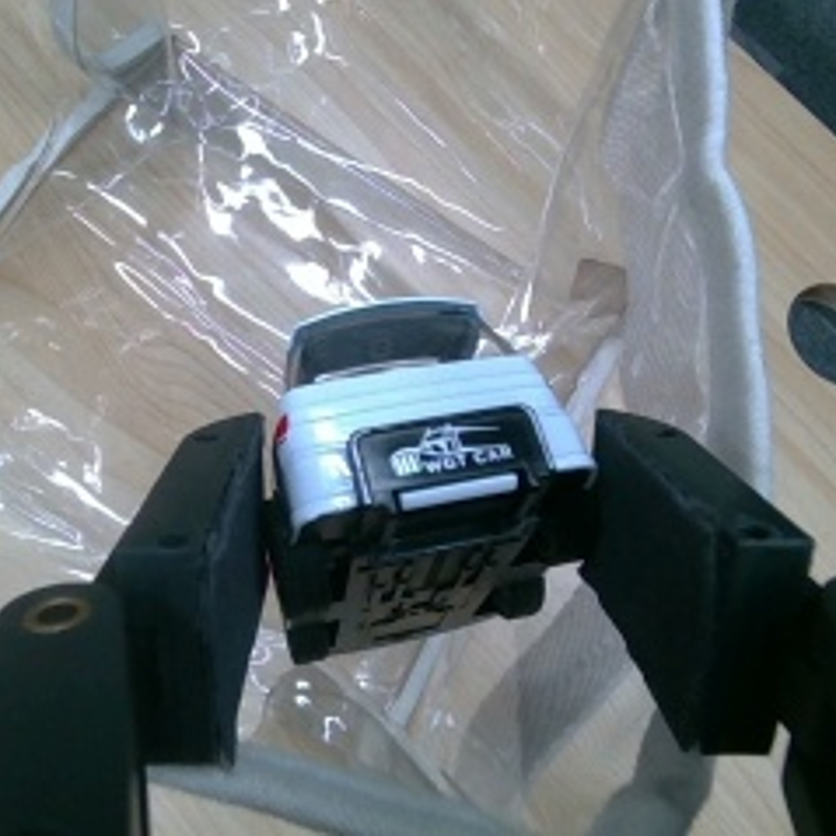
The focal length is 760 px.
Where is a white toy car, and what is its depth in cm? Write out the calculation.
Position in the image: (431, 456)
Edges: (278, 495), (576, 433)
Span in pixels = √((576 − 278)² + (495 − 433)²) = 304 px
True span ≈ 3.7 cm
Distance = focal length × true span ÷ span in pixels = 760 × 3.7 ÷ 304 = 9.2 cm
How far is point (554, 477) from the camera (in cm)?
9.0
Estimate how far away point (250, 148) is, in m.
0.326
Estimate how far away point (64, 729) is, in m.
0.053
